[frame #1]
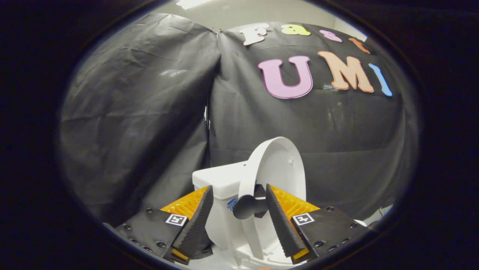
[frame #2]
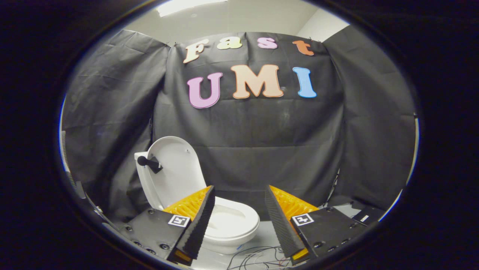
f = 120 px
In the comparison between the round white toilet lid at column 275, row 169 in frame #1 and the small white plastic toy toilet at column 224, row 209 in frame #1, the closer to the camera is the small white plastic toy toilet.
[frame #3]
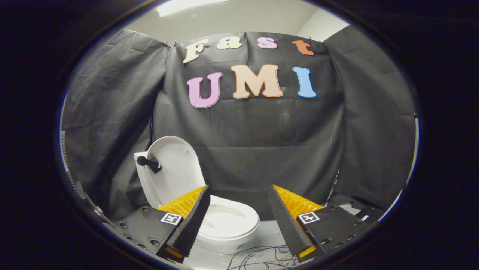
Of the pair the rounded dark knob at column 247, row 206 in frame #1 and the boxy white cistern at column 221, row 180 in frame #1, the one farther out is the boxy white cistern.
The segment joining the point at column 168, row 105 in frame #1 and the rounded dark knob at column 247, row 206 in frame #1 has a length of 51.9 cm.
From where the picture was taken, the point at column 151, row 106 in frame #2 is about 77.3 cm away.
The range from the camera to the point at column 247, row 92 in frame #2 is 75.6 cm.
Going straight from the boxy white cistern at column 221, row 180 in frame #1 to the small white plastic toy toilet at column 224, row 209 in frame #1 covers 6.8 cm.
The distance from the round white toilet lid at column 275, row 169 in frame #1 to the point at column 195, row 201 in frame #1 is 25.0 cm.
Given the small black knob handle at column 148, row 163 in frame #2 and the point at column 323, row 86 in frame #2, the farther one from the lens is the point at column 323, row 86 in frame #2.
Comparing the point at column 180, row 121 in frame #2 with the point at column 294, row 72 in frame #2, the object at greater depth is the point at column 180, row 121 in frame #2.
